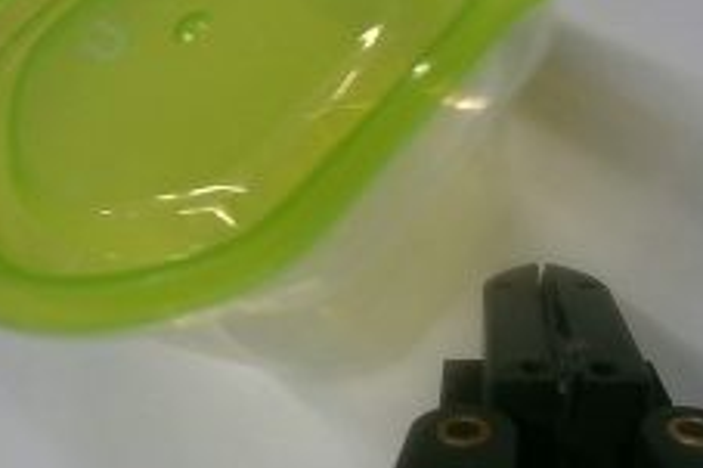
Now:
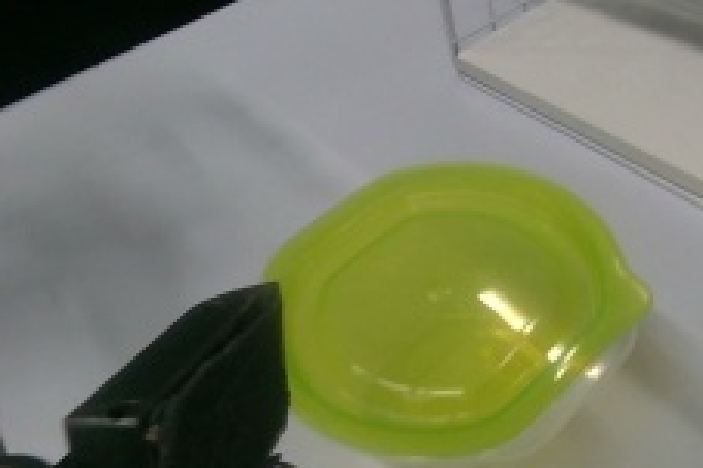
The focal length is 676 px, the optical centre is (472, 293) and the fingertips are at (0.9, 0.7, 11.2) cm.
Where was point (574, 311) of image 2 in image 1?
[434, 2]
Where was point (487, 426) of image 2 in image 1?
[278, 224]
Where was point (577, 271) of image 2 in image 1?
out of view
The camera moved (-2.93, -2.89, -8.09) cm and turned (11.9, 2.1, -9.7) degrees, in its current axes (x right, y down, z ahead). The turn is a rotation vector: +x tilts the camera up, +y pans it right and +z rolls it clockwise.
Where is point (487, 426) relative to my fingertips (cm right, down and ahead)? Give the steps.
In image 1: (278, 224)
Lens distortion: small
Corrected for the turn = (278, 224) rotated by (-11.9, -2.1, 9.7) degrees = (255, 330)
Disparity in x = 255 - 487 = -232 px
Pixels from centre = 255 - 472 = -217 px
Depth = (focal length * move right - pixels from centre * move ahead) / disparity = (676 * (-2.93) - (-217) * (-8.09)) / (-232) = (-1980.68 - 1755.53) / (-232) = -3736.21 / (-232) = 16.1 cm
Right of the camera = (x - centre x) * depth / focal length = (487 - 472) * 16.1 / 676 = 0.4 cm
Down from the camera = (y - centre y) * depth / focal length = (426 - 293) * 16.1 / 676 = 3.2 cm
From the fingertips = (right, down, depth) - fingertips = (0.4, 3.2, 16.1) - (0.9, 0.7, 11.2) = (-0.5, 2.5, 4.9) cm
Between the fingers? no
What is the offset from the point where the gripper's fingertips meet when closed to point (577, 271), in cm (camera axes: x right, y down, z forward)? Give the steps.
In image 1: out of view, so can't triangulate
Estimated depth ~ 19.1 cm
Right of the camera = (x - centre x) * depth / focal length = (577 - 472) * 19.1 / 676 = 3.0 cm
Down from the camera = (y - centre y) * depth / focal length = (271 - 293) * 19.1 / 676 = -0.6 cm
From the fingertips = (right, down, depth) - fingertips = (3.0, -0.6, 19.1) - (0.9, 0.7, 11.2) = (2.1, -1.3, 7.9) cm
Between the fingers? no
